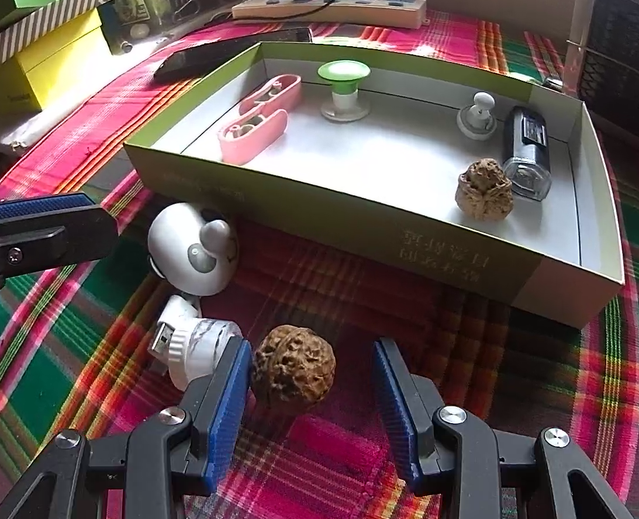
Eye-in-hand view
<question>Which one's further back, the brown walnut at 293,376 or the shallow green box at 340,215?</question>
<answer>shallow green box</answer>
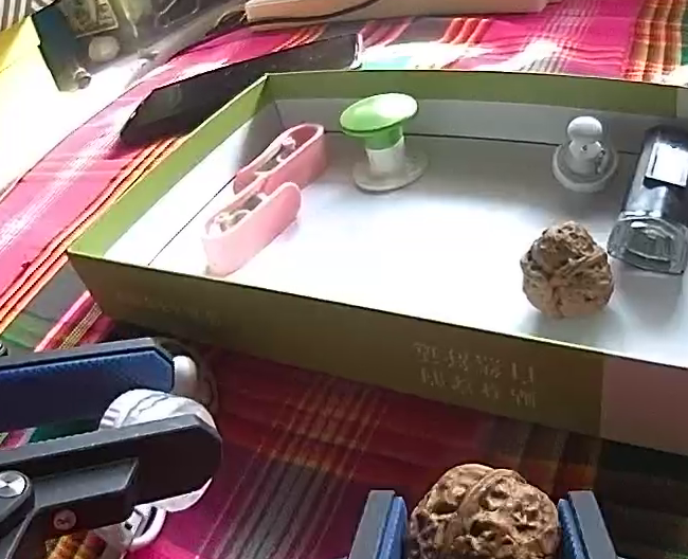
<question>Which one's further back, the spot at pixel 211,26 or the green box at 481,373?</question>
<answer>spot at pixel 211,26</answer>
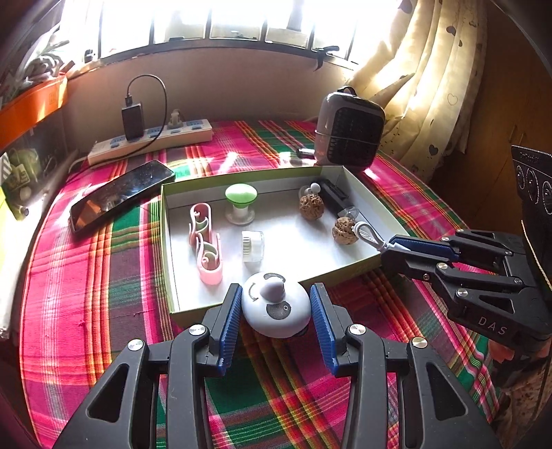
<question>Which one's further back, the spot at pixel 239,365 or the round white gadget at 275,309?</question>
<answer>spot at pixel 239,365</answer>
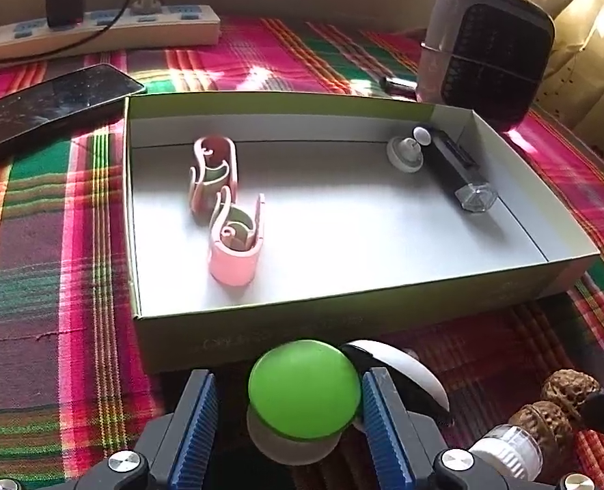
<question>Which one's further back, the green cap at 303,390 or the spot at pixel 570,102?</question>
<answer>spot at pixel 570,102</answer>
